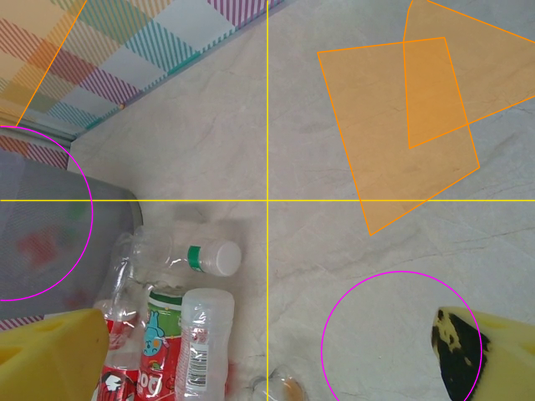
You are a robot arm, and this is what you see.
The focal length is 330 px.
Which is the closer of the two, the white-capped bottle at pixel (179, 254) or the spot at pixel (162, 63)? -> the white-capped bottle at pixel (179, 254)
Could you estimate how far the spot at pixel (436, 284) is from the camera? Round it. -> around 25 cm
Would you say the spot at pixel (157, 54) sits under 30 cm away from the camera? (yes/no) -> no
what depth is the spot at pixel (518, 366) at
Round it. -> around 6 cm
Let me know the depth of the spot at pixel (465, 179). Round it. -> around 26 cm
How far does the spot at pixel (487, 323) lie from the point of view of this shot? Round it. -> around 8 cm
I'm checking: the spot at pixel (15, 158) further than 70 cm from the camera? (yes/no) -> no
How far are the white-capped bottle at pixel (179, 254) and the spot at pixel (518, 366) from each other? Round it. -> around 36 cm
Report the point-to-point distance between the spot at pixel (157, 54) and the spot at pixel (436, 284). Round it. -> around 55 cm
